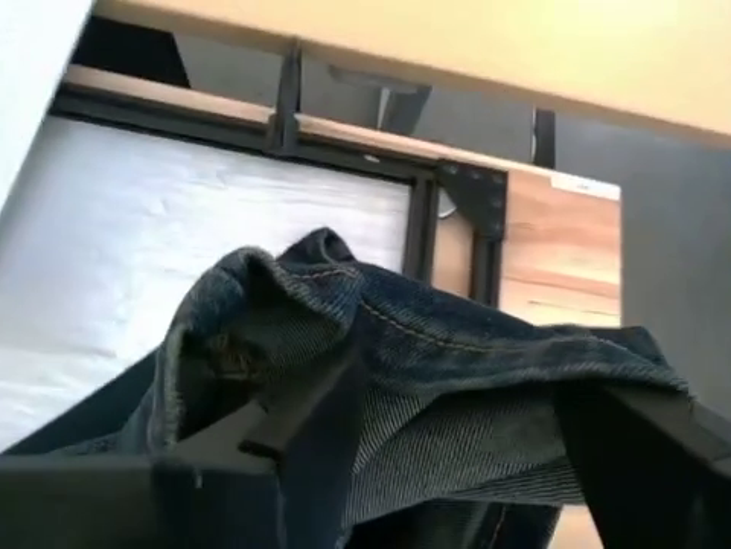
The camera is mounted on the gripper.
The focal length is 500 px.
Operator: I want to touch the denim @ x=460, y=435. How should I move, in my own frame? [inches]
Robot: 0.0 inches to the right, 0.6 inches down and 0.3 inches back
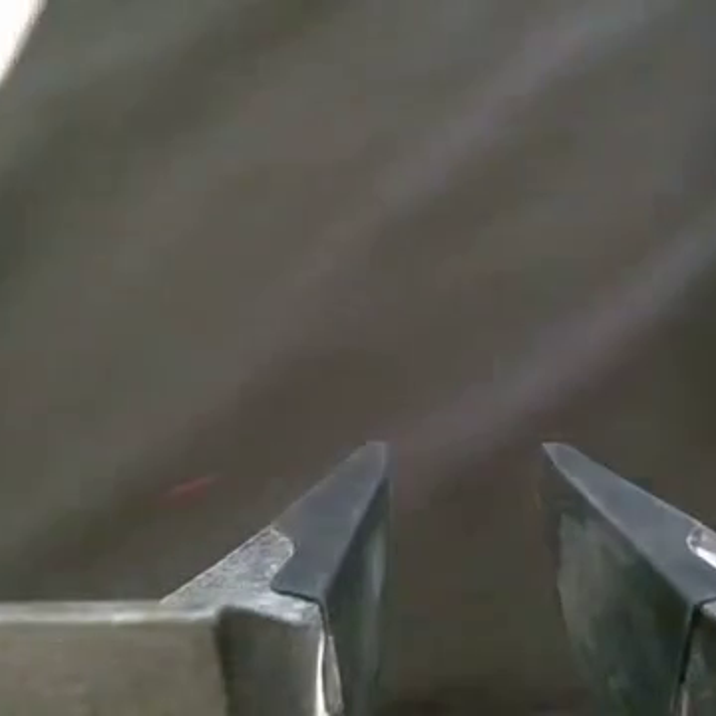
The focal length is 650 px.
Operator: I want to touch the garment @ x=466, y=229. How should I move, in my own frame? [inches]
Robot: 0.3 inches to the right, 1.1 inches up and 3.6 inches forward
